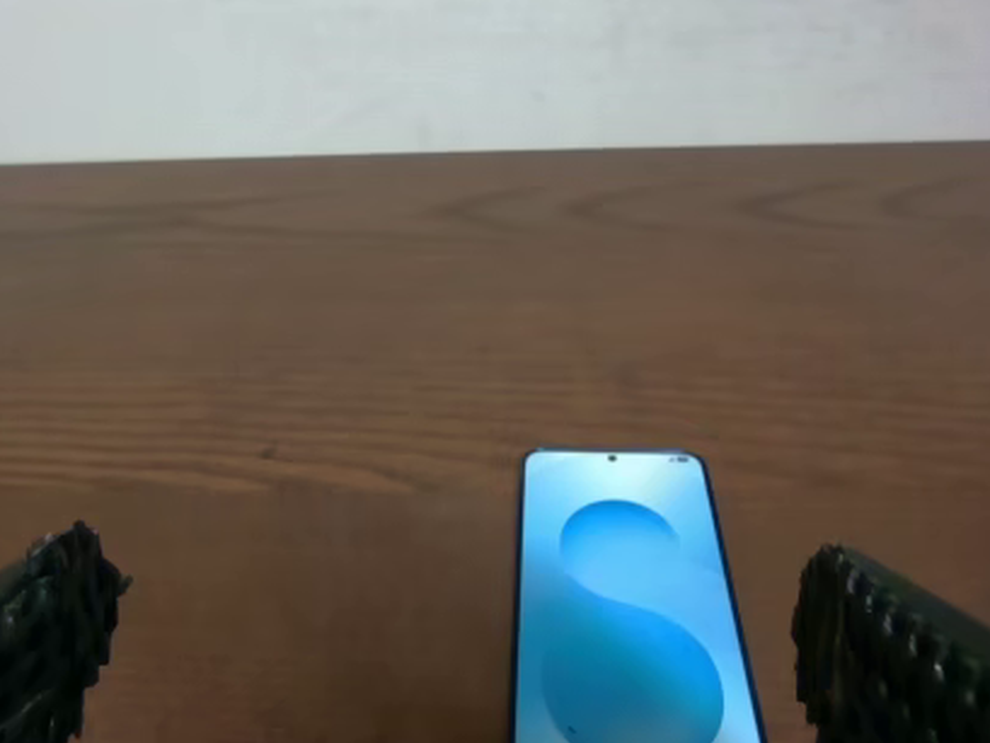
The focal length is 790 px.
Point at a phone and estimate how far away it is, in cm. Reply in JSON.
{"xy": [632, 678], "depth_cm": 24.6}
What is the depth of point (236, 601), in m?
0.29
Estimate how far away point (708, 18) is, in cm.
55.5
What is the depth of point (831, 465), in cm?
32.7
